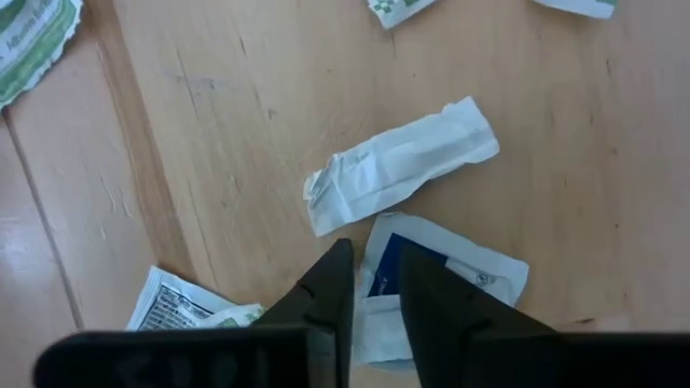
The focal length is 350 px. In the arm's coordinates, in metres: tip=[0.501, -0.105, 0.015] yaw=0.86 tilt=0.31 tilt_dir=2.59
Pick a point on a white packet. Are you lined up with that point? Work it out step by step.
White packet: at (372, 176)
Where the gripper would land: (380, 258)
Error right in the image: about -0.002 m
Error up in the image: about 0.026 m
Image right, in the arm's axes = (cos(yaw), sin(yaw)) = (cos(0.86), sin(0.86)) = (0.652, 0.758)
Image up, in the arm's axes = (-sin(yaw), cos(yaw)) = (-0.758, 0.652)
Move = error right * image right + error up * image up = -0.002 * (0.652, 0.758) + 0.026 * (-0.758, 0.652) = (-0.021, 0.015) m
Goal = tip + move = (0.501, -0.105) + (-0.021, 0.015) = (0.480, -0.090) m
Distance to move = sqrt((-0.021)^2 + 0.015^2) = 0.026 m
Lined up (within 0.02 m)? 0.026 >= 0.02, so no
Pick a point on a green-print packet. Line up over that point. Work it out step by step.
Green-print packet: at (39, 22)
Where the gripper would land: (380, 258)
Error right in the image: about -0.100 m
Error up in the image: about 0.072 m
Image right, in the arm's axes = (cos(yaw), sin(yaw)) = (cos(0.86), sin(0.86)) = (0.652, 0.758)
Image up, in the arm's axes = (-sin(yaw), cos(yaw)) = (-0.758, 0.652)
Move = error right * image right + error up * image up = -0.100 * (0.652, 0.758) + 0.072 * (-0.758, 0.652) = (-0.120, -0.029) m
Goal = tip + move = (0.501, -0.105) + (-0.120, -0.029) = (0.381, -0.134) m
Distance to move = sqrt((-0.120)^2 + (-0.029)^2) = 0.123 m
Lined up before moving (within 0.02 m)? 0.123 >= 0.02, so no
